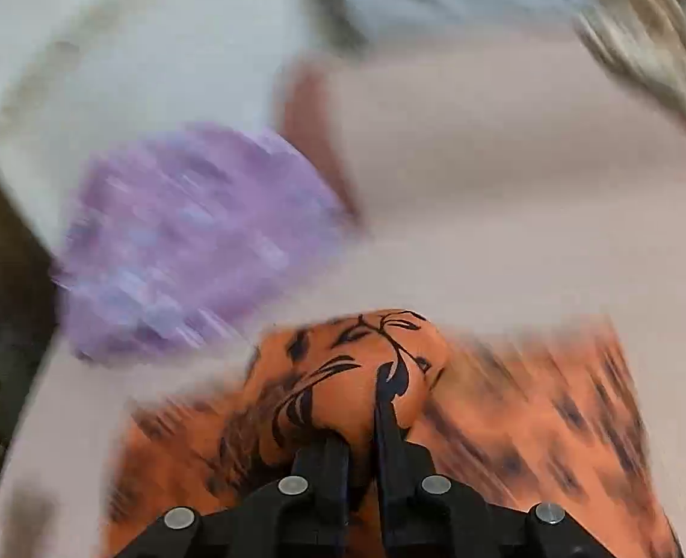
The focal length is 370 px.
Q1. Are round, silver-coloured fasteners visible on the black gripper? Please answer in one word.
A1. Yes

Q2. From the camera's point of view, is the spot at pixel (x=636, y=150) or the spot at pixel (x=642, y=223) farther away?
A2. The spot at pixel (x=636, y=150).

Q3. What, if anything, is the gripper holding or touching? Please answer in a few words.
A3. Orange fabric with a black leafy pattern

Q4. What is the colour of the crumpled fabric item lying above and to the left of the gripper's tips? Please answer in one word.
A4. Purple

Q5. How much distance separates the camera from the spot at (x=530, y=191)? Roughly is fine. Write numbers in words.
A5. Four hundred fifty-four millimetres.

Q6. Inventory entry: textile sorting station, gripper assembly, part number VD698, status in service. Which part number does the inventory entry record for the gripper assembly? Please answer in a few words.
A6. Part number VD698

